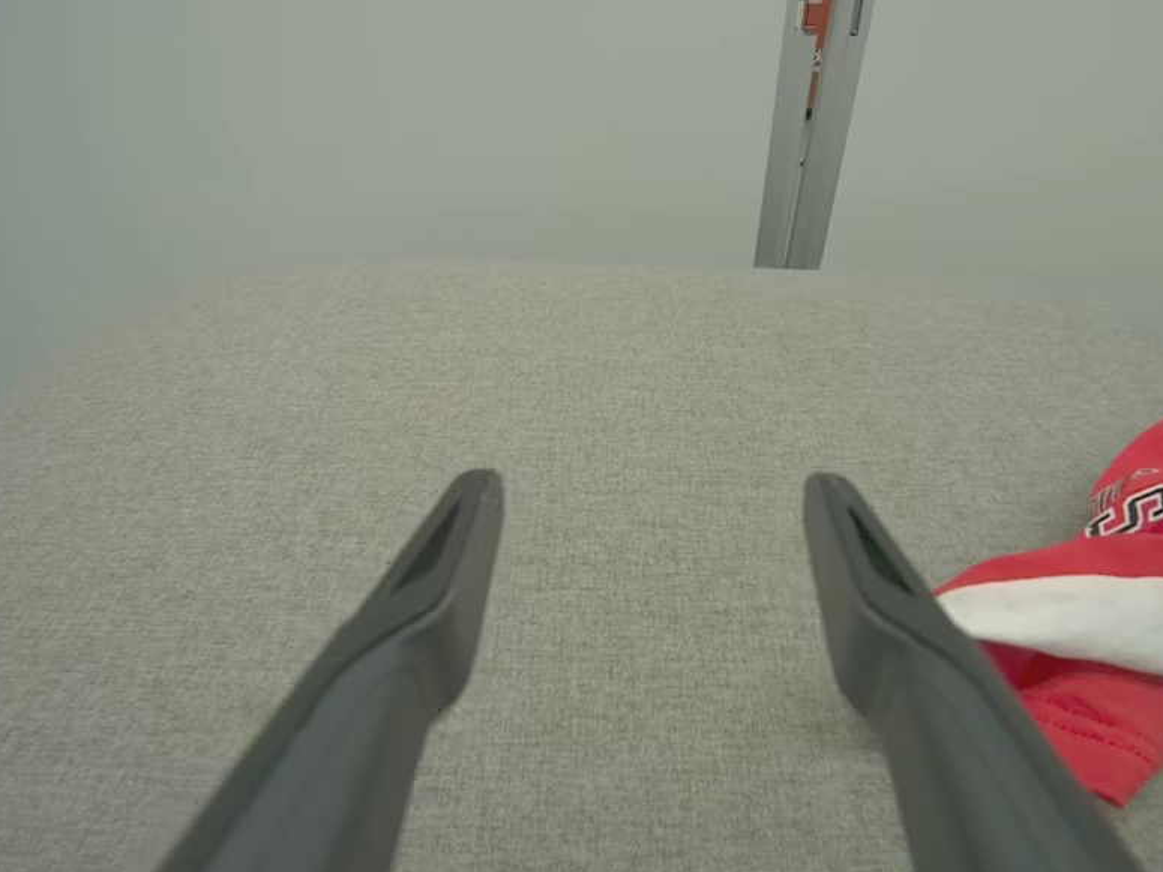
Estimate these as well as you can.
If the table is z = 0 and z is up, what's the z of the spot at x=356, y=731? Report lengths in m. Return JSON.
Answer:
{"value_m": 0.117}
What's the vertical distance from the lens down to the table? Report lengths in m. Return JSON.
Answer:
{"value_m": 0.182}
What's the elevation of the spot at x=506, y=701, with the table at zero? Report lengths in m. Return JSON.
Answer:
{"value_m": 0.000}
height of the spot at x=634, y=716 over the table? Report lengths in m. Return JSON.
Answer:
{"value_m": 0.000}
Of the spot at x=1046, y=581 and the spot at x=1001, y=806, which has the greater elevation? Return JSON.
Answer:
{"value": "spot at x=1001, y=806"}
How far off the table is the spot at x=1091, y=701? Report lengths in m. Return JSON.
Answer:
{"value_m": 0.028}
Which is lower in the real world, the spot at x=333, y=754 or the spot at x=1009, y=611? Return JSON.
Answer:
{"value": "spot at x=1009, y=611"}
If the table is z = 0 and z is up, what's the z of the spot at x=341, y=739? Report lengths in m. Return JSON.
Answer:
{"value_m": 0.118}
